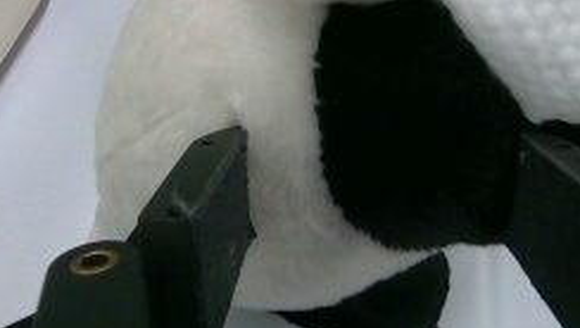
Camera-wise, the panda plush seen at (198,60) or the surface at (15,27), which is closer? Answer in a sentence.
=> The panda plush seen at (198,60) is closest.
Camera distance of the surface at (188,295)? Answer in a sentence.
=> The depth is 2.8 inches.
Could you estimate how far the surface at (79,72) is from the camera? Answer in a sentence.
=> It's 10.6 inches away.
